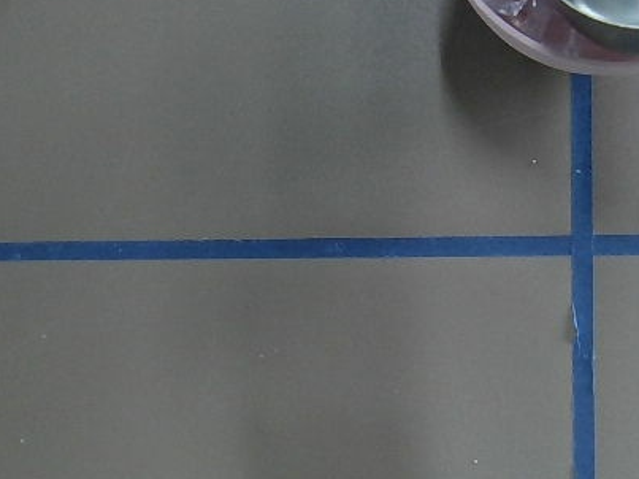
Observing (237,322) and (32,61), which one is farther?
(32,61)

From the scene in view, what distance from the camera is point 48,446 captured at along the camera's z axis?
388mm

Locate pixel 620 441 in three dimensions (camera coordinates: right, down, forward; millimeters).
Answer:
(143, 96, 335)

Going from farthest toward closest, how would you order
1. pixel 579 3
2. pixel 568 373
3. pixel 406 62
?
pixel 406 62, pixel 568 373, pixel 579 3

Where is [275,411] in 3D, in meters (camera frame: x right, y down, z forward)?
(-0.022, 0.086, 0.367)

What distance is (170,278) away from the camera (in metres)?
0.382

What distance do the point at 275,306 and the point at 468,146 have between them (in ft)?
0.410

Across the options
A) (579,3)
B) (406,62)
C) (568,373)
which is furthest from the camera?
(406,62)

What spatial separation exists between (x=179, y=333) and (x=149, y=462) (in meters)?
0.067

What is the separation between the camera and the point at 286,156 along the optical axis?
0.375m

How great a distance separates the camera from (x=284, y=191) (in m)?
0.374

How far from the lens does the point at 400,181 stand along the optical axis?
363 millimetres

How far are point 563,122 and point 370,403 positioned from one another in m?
0.167

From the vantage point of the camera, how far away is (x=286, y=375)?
0.367 metres

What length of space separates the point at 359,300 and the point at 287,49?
5.20 inches

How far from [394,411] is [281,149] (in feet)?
0.467

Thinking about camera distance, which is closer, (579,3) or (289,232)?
(579,3)

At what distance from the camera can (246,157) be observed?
0.378m

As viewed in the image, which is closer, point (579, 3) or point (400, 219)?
point (579, 3)

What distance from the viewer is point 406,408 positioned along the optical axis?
1.164ft

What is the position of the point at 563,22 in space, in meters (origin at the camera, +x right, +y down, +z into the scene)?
(0.102, -0.090, 0.303)

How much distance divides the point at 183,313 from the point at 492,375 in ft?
0.520

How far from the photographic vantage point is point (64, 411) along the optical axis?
0.388 metres
